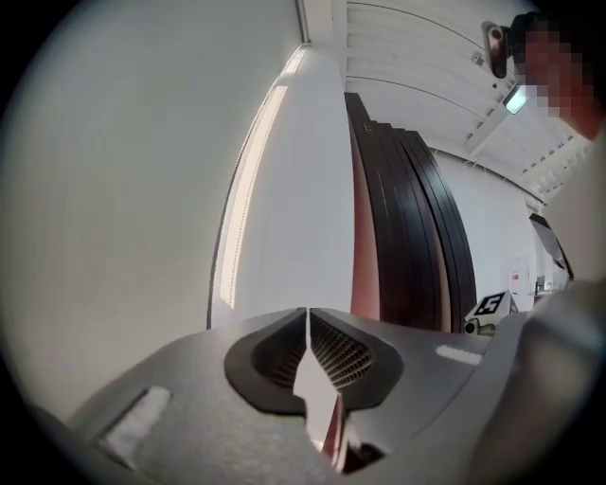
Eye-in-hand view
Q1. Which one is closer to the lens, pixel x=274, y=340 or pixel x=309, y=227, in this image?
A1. pixel x=274, y=340

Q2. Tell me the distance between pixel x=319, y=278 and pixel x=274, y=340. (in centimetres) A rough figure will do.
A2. 16 cm

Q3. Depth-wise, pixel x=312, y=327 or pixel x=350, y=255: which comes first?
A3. pixel x=312, y=327

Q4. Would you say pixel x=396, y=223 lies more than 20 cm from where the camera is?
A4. yes

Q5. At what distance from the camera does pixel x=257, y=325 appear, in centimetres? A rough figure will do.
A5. 8 cm

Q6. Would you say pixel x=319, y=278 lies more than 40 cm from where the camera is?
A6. no

